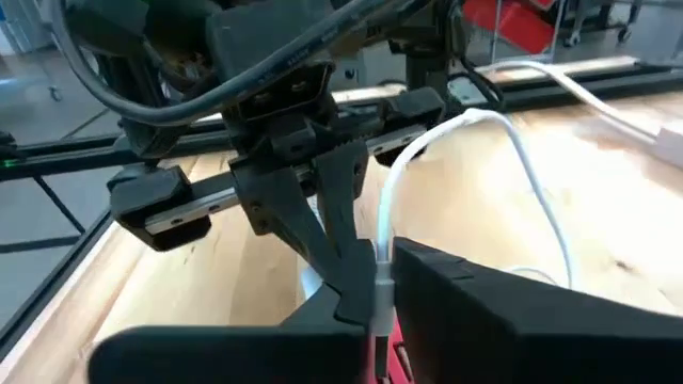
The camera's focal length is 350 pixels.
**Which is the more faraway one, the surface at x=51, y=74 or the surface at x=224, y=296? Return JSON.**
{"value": "surface at x=51, y=74"}

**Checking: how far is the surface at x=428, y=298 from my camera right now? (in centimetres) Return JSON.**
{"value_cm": 6.8}

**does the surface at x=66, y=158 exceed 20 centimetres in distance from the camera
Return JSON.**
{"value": true}

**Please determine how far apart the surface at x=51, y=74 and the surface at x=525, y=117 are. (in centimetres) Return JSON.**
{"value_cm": 424.8}

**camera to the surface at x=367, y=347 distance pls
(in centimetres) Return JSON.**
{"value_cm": 3.4}

